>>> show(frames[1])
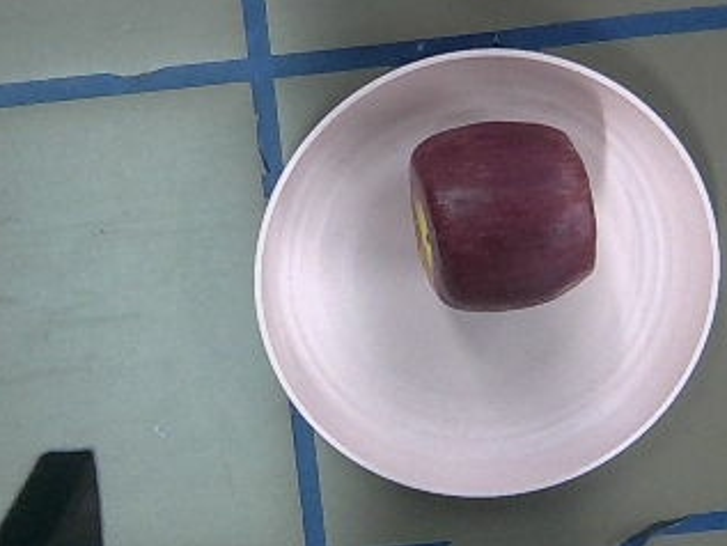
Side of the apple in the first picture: right.
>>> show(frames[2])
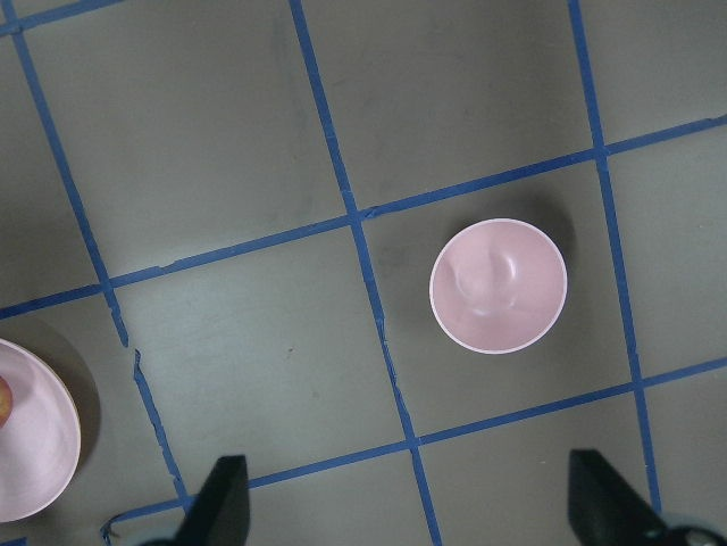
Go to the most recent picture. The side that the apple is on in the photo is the left.
